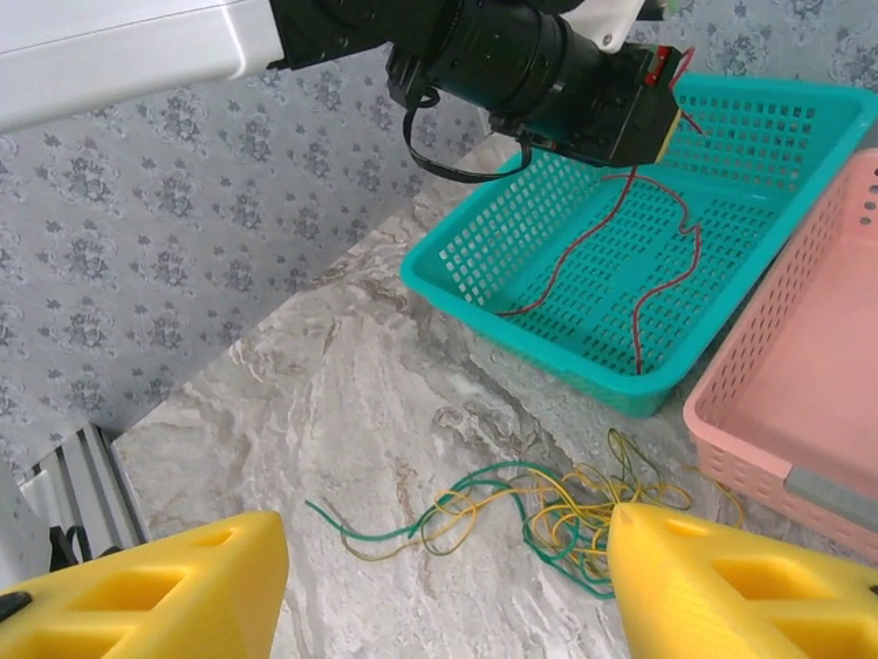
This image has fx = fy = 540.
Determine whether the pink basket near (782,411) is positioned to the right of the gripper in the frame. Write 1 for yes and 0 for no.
1
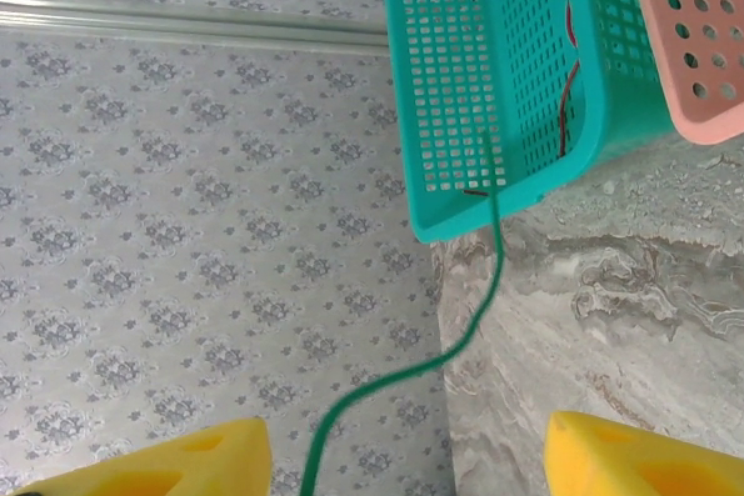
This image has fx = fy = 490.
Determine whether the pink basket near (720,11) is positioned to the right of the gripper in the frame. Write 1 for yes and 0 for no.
1
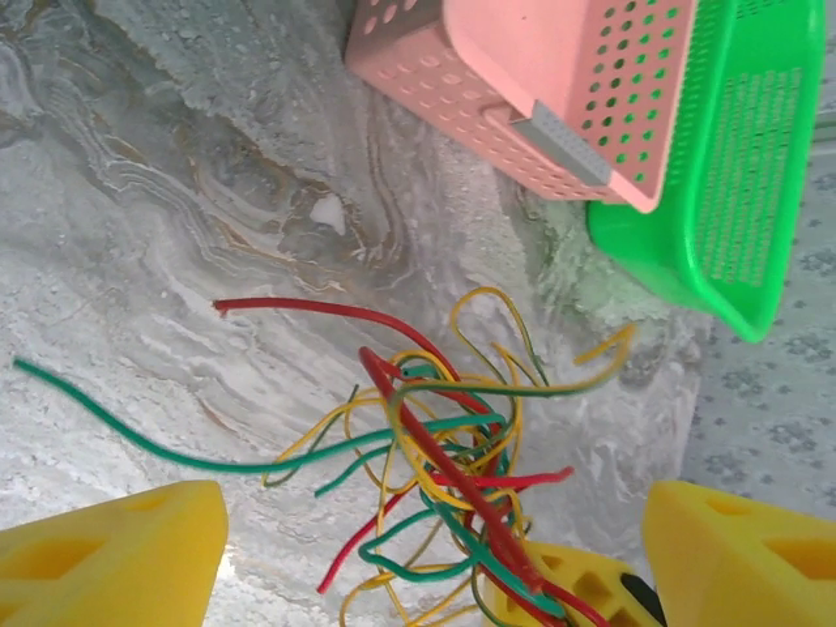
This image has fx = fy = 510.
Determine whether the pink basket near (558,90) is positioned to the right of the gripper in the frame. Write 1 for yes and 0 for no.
1
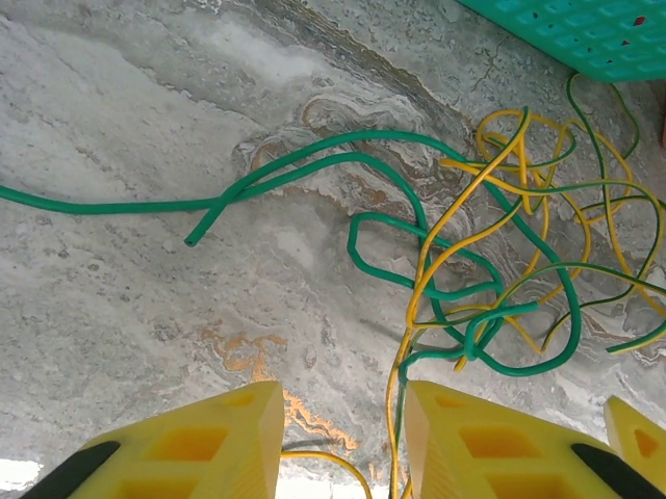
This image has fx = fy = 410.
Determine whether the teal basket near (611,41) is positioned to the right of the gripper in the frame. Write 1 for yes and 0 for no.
1
